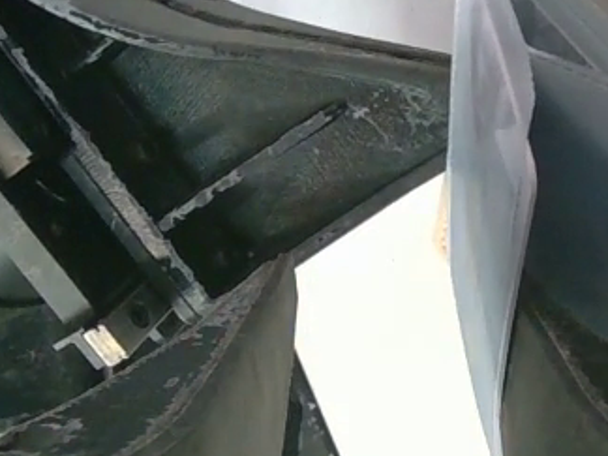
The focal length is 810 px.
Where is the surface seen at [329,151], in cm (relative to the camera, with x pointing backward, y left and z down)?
(-17.9, -0.6, -1.7)

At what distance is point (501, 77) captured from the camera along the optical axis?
124 millimetres

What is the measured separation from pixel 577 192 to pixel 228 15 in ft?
0.319

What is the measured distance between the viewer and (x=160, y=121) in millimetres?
186

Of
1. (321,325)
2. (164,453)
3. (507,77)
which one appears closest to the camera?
(164,453)

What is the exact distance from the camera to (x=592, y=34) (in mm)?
123

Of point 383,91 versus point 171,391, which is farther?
point 383,91

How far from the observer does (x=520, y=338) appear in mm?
112

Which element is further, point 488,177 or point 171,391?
point 488,177

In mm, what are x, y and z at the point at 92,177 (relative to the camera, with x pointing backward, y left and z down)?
(-182, 45, -11)

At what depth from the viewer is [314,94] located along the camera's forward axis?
0.175 m

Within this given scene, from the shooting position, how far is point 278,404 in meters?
0.126

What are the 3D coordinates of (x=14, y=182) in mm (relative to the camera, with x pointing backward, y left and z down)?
(-179, 61, -10)

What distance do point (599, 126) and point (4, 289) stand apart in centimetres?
15.7

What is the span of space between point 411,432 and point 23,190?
0.471 ft

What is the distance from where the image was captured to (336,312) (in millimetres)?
322

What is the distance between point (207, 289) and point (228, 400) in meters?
0.095

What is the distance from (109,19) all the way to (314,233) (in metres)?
0.063

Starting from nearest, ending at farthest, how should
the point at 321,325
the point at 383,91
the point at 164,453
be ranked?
the point at 164,453 < the point at 383,91 < the point at 321,325

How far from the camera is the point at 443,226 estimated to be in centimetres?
21.6

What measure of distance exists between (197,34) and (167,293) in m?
0.058

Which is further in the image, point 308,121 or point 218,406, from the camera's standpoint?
point 308,121

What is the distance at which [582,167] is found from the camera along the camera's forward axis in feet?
0.403
